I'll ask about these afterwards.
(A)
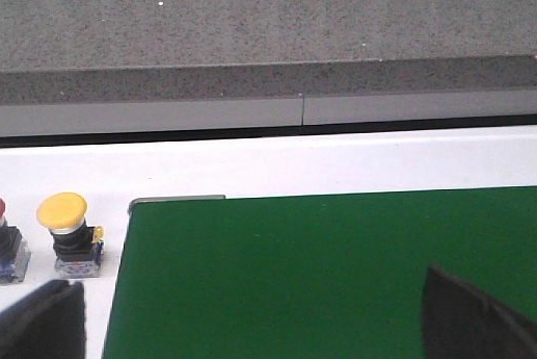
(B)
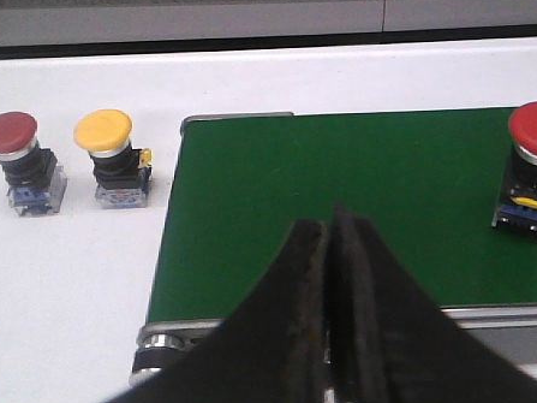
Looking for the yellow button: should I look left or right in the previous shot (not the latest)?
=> left
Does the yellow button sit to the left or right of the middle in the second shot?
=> left
